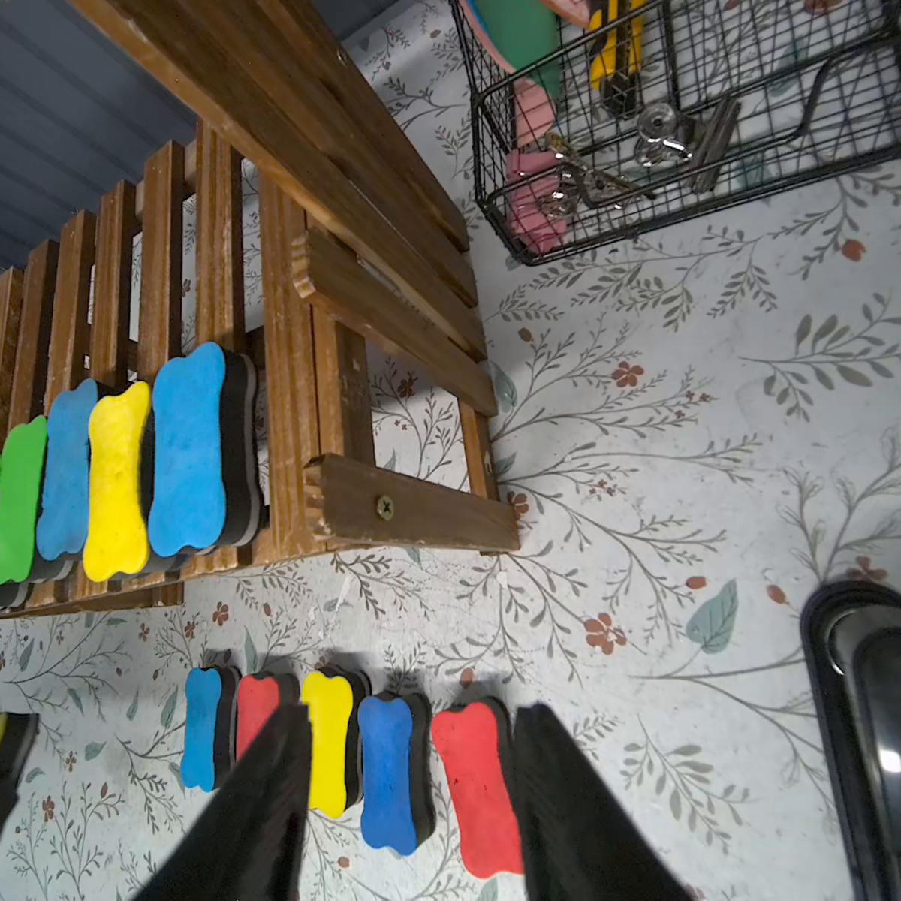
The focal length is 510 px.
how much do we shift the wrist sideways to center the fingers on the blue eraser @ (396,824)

0.5 in to the left

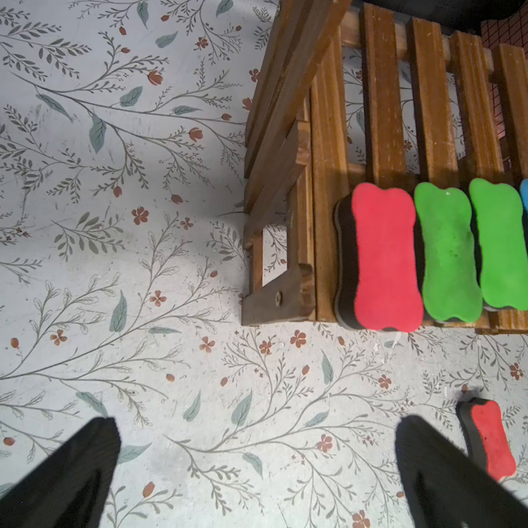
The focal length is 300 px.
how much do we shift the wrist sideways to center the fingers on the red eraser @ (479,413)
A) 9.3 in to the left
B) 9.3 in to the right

B) 9.3 in to the right

